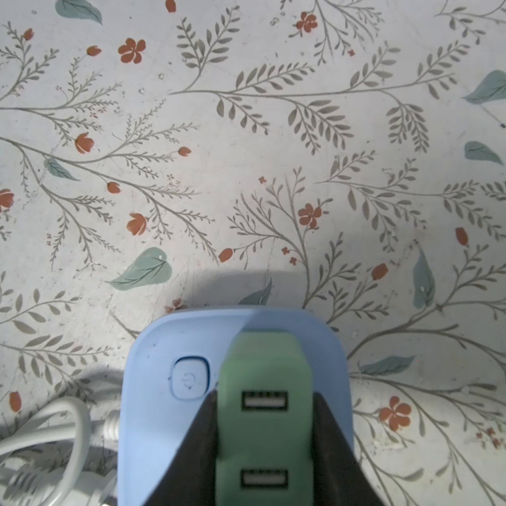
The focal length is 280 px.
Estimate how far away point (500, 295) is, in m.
0.154
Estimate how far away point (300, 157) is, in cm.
16.4
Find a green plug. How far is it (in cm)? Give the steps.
Position in the image: (265, 373)
Edges: (217, 418), (312, 418)
Size in pixels = 312 - 217 = 95 px
Actual size ≈ 2.5 cm
Distance from the camera = focal length · actual size / size in pixels = 280 · 2.5 / 95 = 7.4 cm
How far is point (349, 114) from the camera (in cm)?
16.7
